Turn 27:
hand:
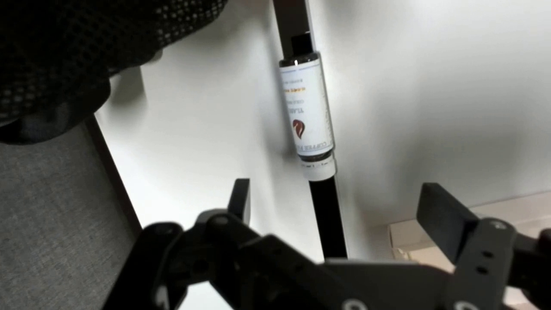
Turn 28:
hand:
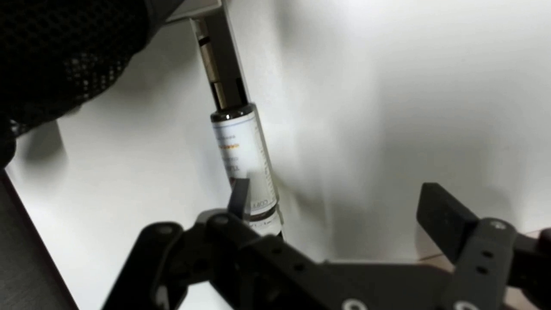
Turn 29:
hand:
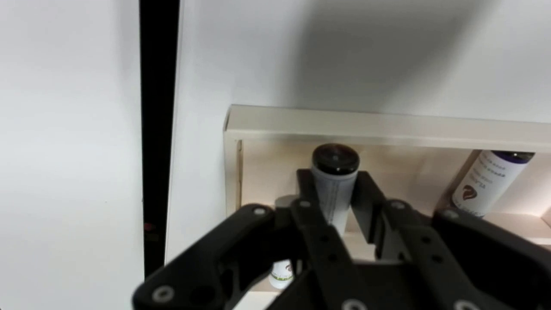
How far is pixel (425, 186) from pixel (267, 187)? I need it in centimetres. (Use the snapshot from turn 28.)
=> 8.2
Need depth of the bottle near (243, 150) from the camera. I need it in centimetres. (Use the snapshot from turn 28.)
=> 16.7
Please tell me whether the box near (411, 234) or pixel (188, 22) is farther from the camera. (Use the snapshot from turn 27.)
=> box near (411, 234)
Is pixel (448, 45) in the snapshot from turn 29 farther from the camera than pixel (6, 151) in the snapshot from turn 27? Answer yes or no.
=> no
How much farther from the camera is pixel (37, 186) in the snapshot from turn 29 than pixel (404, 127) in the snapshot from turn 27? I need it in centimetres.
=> 3.1
